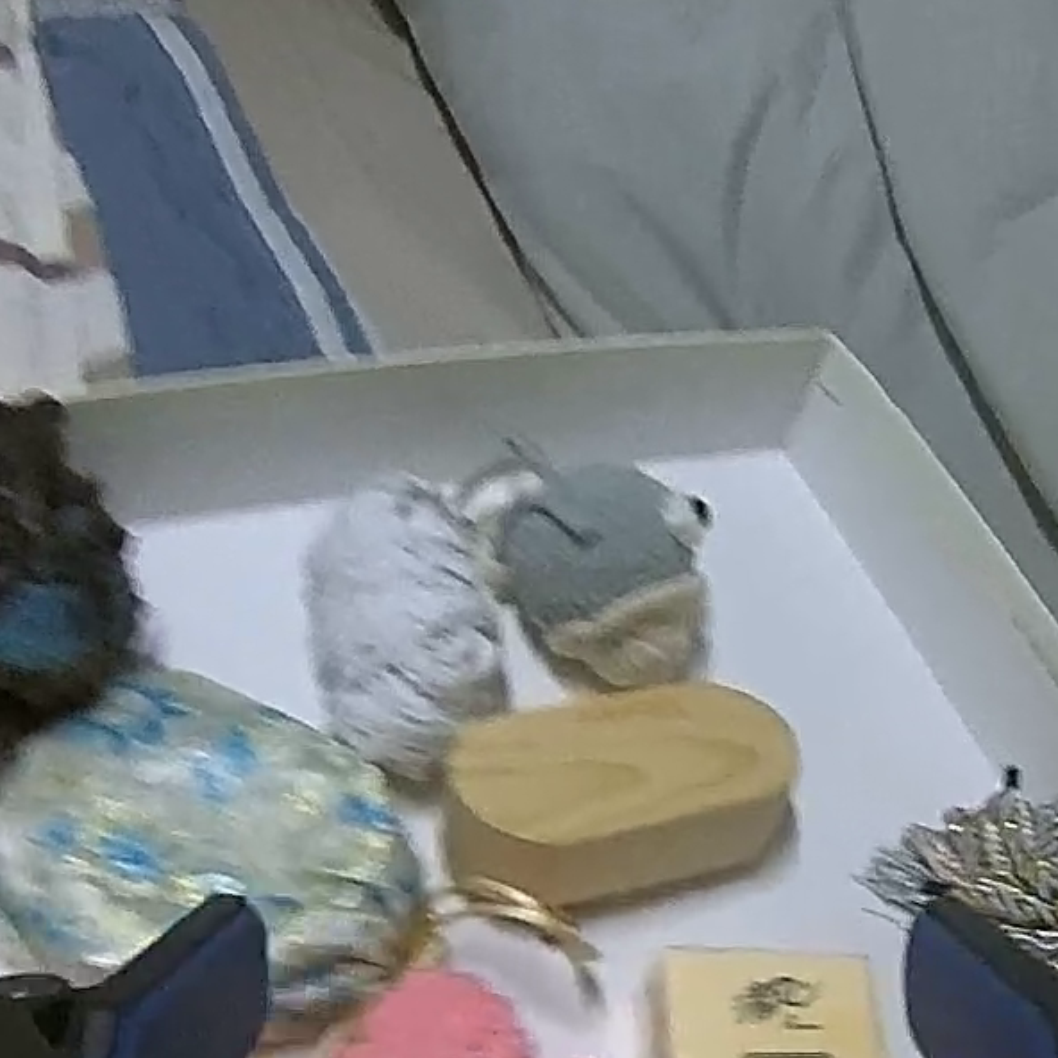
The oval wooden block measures 5.0 centimeters across.
